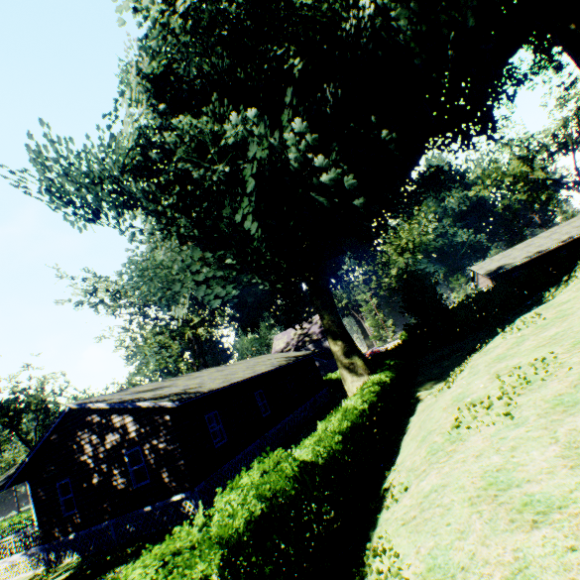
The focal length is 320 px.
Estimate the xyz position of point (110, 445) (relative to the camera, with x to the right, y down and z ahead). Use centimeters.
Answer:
(-840, 729, 1498)

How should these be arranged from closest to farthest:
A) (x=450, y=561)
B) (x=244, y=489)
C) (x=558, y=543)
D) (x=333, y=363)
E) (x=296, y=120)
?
(x=558, y=543) → (x=450, y=561) → (x=244, y=489) → (x=296, y=120) → (x=333, y=363)

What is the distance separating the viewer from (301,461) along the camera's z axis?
6.68m

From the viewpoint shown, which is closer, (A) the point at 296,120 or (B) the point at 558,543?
(B) the point at 558,543

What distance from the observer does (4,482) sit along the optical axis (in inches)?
711

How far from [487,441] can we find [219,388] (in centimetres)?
1230

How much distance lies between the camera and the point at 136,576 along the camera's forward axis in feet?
13.6

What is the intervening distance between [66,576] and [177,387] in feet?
26.9

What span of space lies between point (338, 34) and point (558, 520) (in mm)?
15836

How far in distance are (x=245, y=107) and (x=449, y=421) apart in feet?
42.9

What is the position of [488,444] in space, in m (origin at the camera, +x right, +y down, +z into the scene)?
(3.46, 2.70, 5.49)

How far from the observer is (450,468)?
5.60 m

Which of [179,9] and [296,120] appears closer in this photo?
[296,120]

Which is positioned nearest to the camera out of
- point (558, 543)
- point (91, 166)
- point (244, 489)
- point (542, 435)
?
point (558, 543)

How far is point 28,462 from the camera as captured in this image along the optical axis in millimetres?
16416

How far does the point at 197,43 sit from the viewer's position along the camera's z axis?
15379 mm

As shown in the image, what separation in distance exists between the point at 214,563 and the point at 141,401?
37.0ft

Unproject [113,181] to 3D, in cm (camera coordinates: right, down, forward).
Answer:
(-672, -411, 1217)

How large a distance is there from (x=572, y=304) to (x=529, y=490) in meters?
7.94

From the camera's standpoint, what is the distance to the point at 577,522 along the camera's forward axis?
3.30 m

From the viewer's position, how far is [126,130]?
1244 centimetres

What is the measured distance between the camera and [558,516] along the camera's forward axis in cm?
349
